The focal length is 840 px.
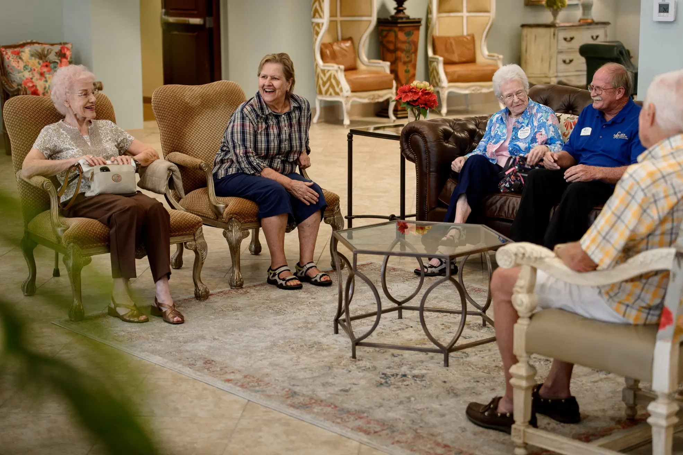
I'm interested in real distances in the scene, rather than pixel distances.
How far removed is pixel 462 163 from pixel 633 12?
1037 cm

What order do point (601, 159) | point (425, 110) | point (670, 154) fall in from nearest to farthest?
point (670, 154) → point (601, 159) → point (425, 110)

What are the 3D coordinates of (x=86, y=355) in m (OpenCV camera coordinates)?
(-0.09, 0.05, 0.31)

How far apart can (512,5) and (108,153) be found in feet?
31.8

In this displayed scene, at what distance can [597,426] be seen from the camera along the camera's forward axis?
2.71 metres

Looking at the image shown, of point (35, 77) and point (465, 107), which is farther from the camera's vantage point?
point (465, 107)

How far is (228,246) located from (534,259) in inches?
101

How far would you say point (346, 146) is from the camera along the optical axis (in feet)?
29.2

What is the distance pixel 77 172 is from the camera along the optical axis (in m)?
3.85

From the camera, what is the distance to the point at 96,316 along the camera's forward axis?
49 cm

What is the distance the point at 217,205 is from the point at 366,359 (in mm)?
1294

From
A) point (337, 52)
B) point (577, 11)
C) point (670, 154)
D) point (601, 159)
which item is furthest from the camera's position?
point (577, 11)

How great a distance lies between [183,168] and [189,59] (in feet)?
22.6

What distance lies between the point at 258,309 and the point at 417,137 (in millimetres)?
1358

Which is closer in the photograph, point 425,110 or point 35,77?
point 425,110

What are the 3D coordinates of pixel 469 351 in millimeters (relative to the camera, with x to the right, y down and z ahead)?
(519, 503, 3430)

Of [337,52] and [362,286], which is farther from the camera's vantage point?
[337,52]

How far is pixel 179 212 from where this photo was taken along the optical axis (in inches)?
158

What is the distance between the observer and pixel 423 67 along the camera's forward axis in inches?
461

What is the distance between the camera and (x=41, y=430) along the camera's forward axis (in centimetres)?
87

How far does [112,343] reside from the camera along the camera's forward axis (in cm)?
33

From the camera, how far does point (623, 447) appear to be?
235 cm

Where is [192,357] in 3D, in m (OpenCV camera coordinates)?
(-0.60, 0.52, 3.37)
